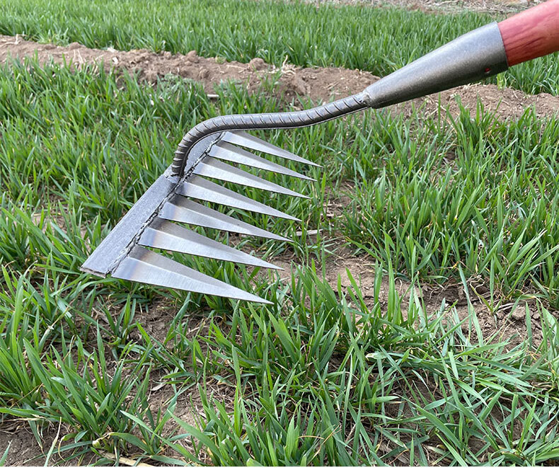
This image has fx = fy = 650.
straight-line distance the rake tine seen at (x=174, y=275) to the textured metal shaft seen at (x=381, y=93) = 0.196 m
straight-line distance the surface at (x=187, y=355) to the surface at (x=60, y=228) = 0.188 m
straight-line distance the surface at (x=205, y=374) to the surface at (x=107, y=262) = 0.110 m
